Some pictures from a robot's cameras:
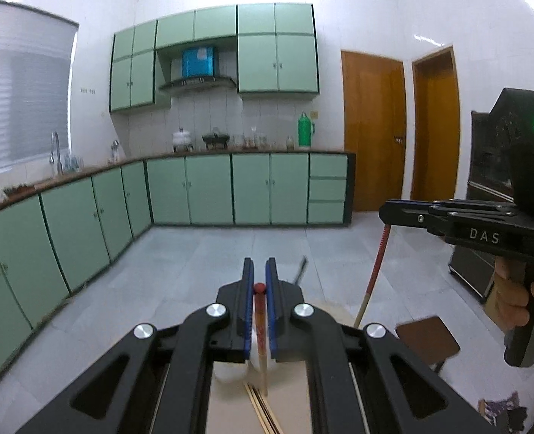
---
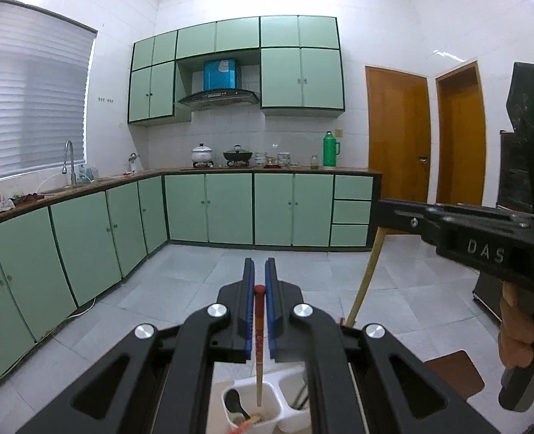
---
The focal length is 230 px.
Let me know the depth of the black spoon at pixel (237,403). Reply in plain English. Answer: I'd estimate 0.24 metres.
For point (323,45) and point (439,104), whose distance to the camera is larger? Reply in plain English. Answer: Point (439,104) is further away.
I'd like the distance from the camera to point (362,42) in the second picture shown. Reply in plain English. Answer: It's about 2.02 metres away.
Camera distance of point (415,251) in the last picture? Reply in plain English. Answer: The camera is 2.08 metres from point (415,251) in the last picture.
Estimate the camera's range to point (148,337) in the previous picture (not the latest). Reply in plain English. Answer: It's 0.06 metres away.
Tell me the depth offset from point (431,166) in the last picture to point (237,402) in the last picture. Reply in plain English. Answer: Close to -2.07 metres.
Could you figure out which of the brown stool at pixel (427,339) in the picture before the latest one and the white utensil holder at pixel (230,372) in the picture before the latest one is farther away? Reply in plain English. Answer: The brown stool is further.
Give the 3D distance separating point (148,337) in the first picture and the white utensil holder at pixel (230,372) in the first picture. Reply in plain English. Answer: My estimate is 0.37 metres.
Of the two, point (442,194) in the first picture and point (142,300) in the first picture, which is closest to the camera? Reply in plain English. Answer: That's point (142,300) in the first picture.
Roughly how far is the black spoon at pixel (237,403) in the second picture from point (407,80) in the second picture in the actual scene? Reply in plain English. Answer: The distance is about 3.16 metres.
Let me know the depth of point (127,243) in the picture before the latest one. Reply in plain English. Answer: Close to 1.83 metres.
